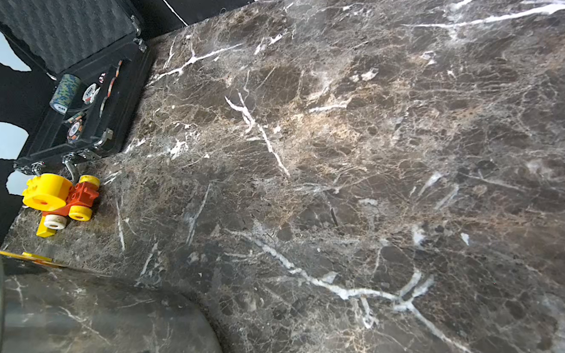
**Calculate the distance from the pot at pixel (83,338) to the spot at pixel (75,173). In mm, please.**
It's about 404 millimeters.

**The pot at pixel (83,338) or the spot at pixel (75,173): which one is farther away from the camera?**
The spot at pixel (75,173), it's more distant.

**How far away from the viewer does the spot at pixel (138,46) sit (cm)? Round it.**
52 centimeters.

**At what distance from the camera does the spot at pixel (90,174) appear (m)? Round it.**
The camera is 0.49 meters from the spot at pixel (90,174).

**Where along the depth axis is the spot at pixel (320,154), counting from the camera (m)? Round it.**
The spot at pixel (320,154) sits about 0.28 meters away.

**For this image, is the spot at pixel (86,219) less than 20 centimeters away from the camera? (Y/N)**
N

